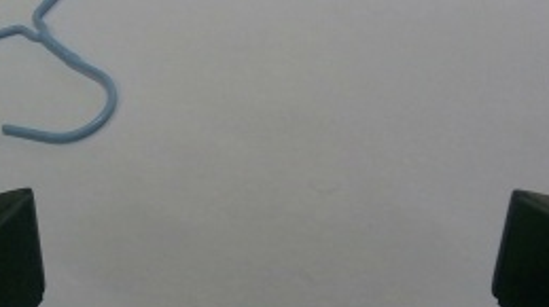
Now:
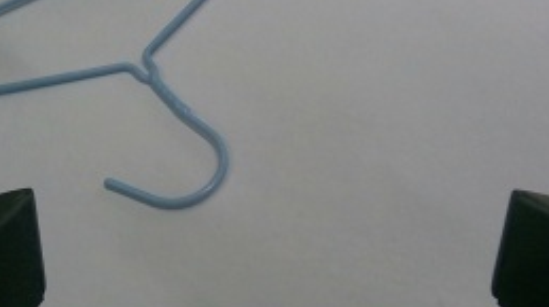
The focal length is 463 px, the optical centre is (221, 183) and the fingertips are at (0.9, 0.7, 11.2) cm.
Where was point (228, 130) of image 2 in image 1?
[116, 70]
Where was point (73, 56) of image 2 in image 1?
out of view
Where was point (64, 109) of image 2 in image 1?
out of view
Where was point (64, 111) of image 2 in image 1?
out of view
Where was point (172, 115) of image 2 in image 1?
[63, 64]
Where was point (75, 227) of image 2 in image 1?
out of view
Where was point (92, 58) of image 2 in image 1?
out of view
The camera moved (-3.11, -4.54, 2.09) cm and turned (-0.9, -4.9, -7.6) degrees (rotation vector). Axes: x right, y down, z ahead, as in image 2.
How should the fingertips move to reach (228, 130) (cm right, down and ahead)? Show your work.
In image 1: (116, 70)
Lens distortion: small
Without the rotation = (116, 70) rotated by (0.9, 4.9, 7.6) degrees = (173, 54)
Disparity in y = 54 - 130 = -76 px
Pixels from centre = 54 - 183 = -129 px
Depth = (focal length · move down - pixels from centre · move ahead) / disparity = (463 · (-4.54) - (-129) · 2.09) / (-76) = (-2102.02 - (-269.61)) / (-76) = -1832.41 / (-76) = 24.1 cm
Right of the camera = (x - centre x) · depth / focal length = (228 - 221) · 24.1 / 463 = 0.4 cm
Down from the camera = (y - centre y) · depth / focal length = (130 - 183) · 24.1 / 463 = -2.8 cm
Offset = (right, down, depth) - fingertips = (0.4, -2.8, 24.1) - (0.9, 0.7, 11.2) = (-0.5, -3.5, 12.9) cm
Between the fingers? no
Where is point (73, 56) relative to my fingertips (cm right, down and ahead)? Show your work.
In image 1: out of view, so can't triangulate
Depth ≈ 27.6 cm
Right of the camera ≈ -8.9 cm
Down from the camera ≈ -7.7 cm
Offset = (right, down, depth) - fingertips = (-8.9, -7.7, 27.6) - (0.9, 0.7, 11.2) = (-9.8, -8.4, 16.4) cm
Between the fingers? no
